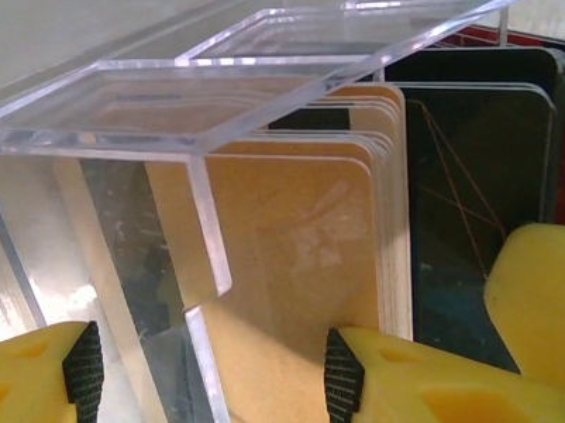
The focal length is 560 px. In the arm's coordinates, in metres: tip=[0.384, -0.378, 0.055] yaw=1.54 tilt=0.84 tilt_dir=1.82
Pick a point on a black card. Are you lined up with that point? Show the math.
Black card: at (478, 137)
Spot straight below the gripper: (202, 343)
Error right in the image ≈ 0.036 m
Error up in the image ≈ 0.035 m
Image right, in the arm's axes = (cos(yaw), sin(yaw)) = (cos(1.54), sin(1.54)) = (0.031, 1.000)
Image up, in the arm's axes = (-sin(yaw), cos(yaw)) = (-1.000, 0.031)
Move = error right × image right + error up × image up = 0.036 × (0.031, 1.000) + 0.035 × (-1.000, 0.031) = (-0.034, 0.037) m
Target = tip + move = (0.384, -0.378) + (-0.034, 0.037) = (0.350, -0.341) m
Length of the move = √((-0.034)² + 0.037²) = 0.050 m
Lined up (within 0.02 m)? 0.050 ≥ 0.02, so no
